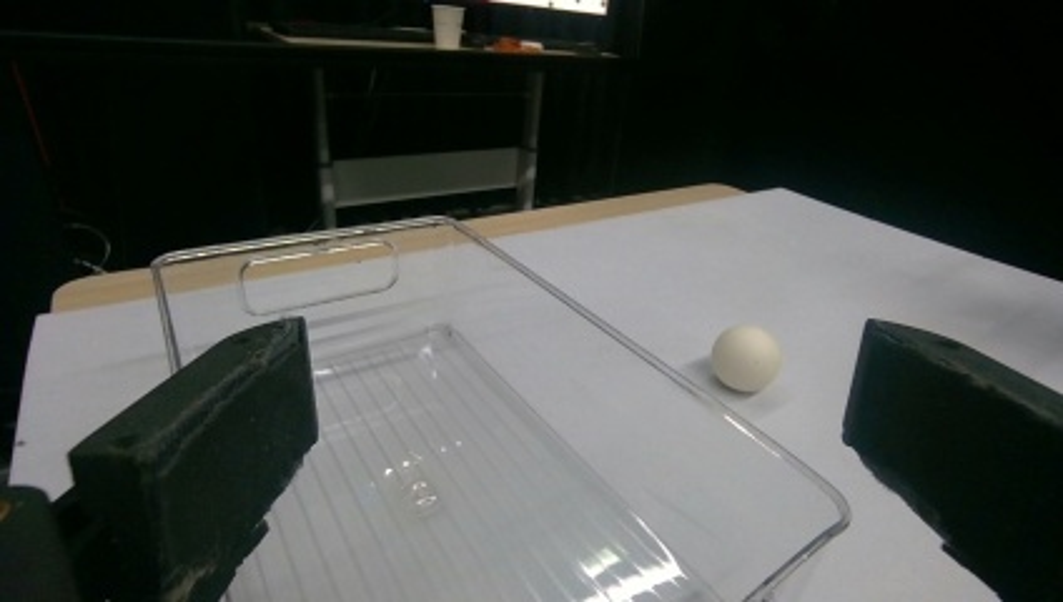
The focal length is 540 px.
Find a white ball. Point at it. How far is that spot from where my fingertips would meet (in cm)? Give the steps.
Where the fingertips would meet: at (580, 332), depth ≈ 11.2 cm
White ball: at (748, 354), depth ≈ 31.4 cm
Ahead = object depth - fingertip depth = 31.4 - 11.2 = 20.2 cm
Right of the fingertips ≈ 11.6 cm
Down from the fingertips ≈ 2.5 cm
Total distance = √(ahead² + right² + down²) = √(20.2² + 11.6² + 2.5²) = 23.4 cm
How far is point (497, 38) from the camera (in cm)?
159.4
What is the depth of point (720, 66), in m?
1.08
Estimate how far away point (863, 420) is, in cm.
7.1
